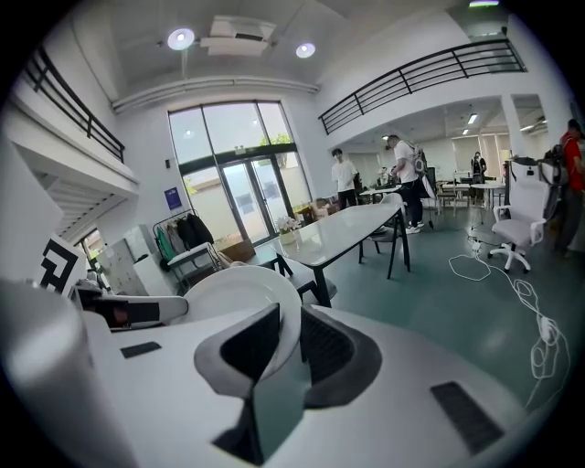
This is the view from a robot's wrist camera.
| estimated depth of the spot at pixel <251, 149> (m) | 3.4 |
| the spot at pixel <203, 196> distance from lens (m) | 3.0 |
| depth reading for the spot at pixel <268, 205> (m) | 3.8 |
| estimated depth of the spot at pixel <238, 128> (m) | 3.1 |
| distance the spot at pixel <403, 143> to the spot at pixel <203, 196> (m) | 4.1 |
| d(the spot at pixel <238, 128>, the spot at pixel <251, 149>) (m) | 0.8 |
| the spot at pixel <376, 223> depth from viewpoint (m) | 0.8 |
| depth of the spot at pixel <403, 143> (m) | 1.5 |
